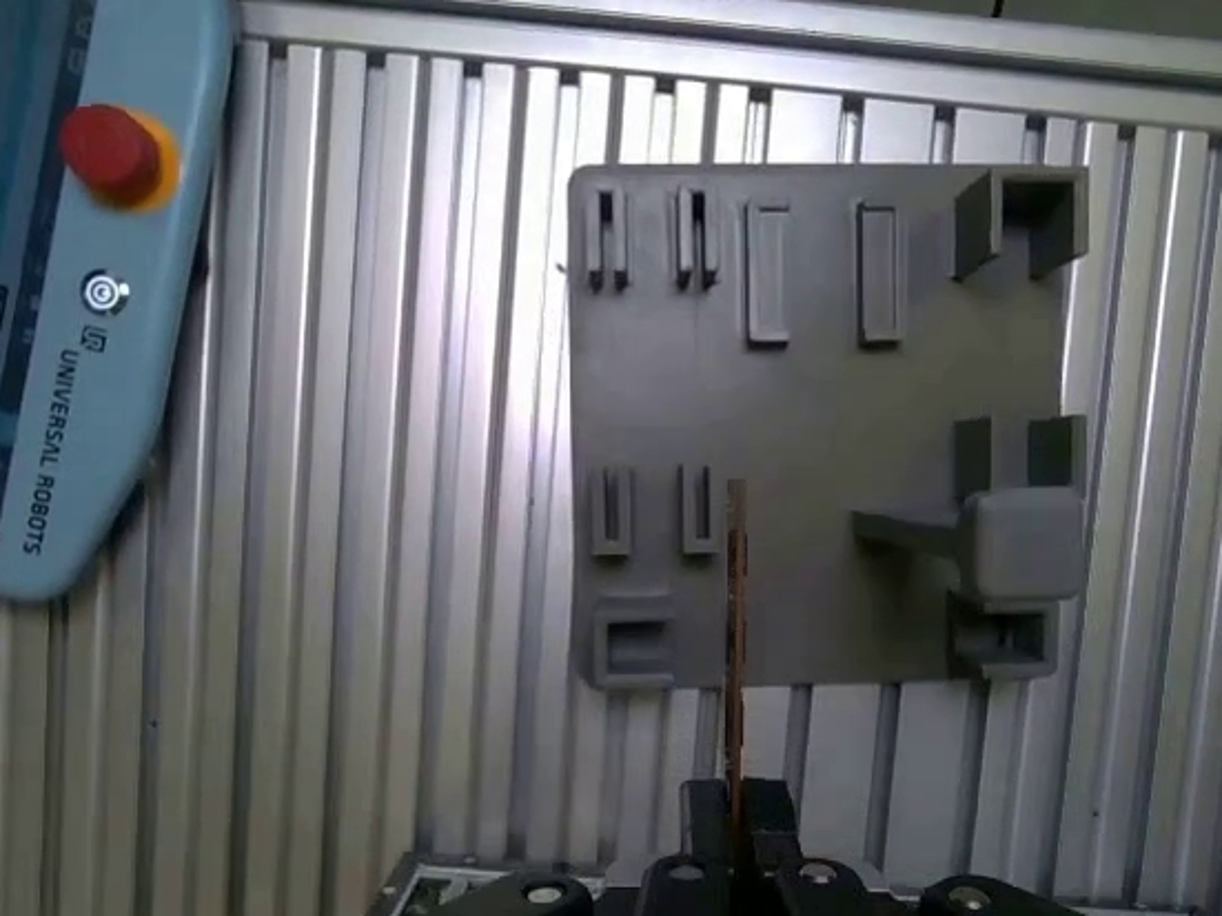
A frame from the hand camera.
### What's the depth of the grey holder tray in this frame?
0.362 m

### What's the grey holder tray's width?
0.199 m

